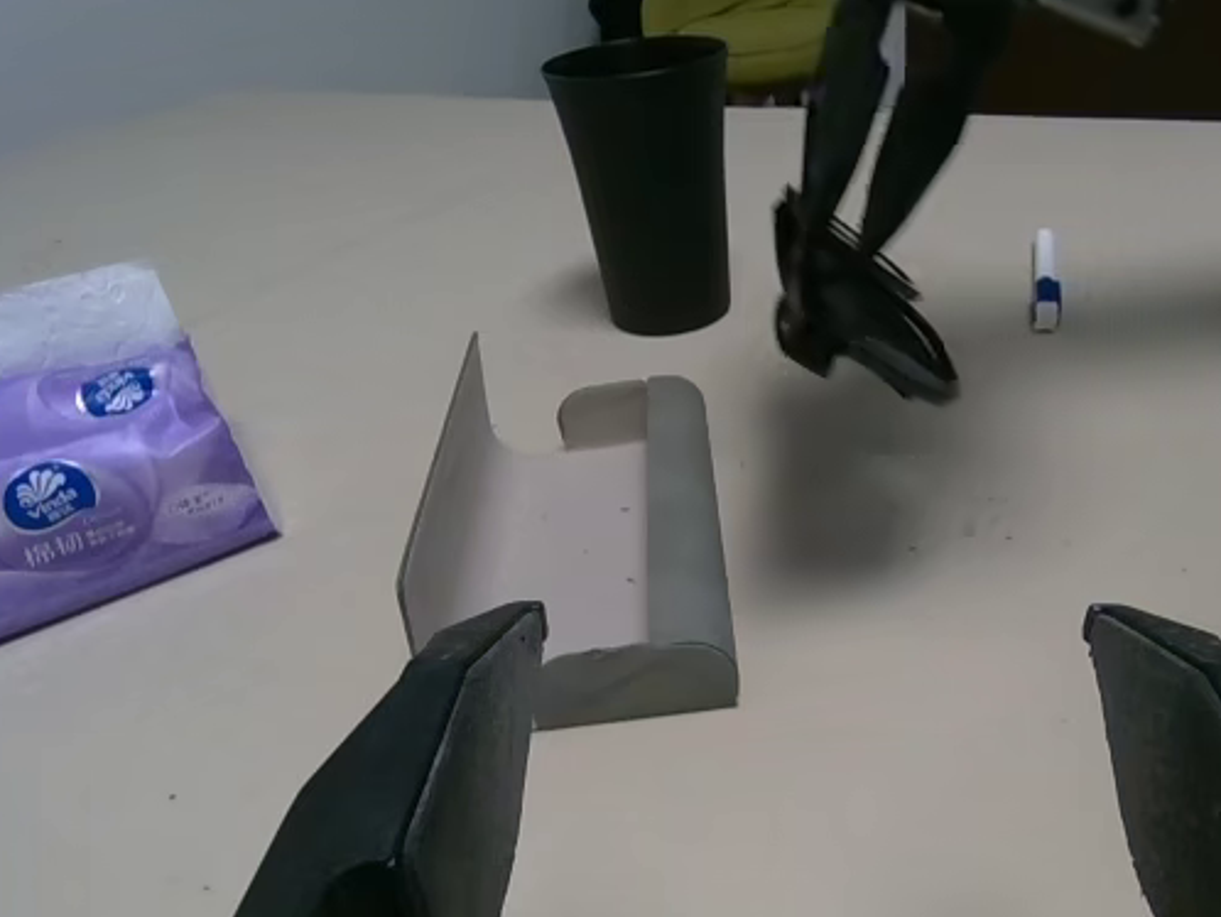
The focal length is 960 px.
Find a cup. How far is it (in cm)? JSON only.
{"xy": [641, 104], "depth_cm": 38.5}
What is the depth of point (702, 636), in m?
0.253
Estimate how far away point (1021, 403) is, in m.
0.379
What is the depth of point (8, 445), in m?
0.298
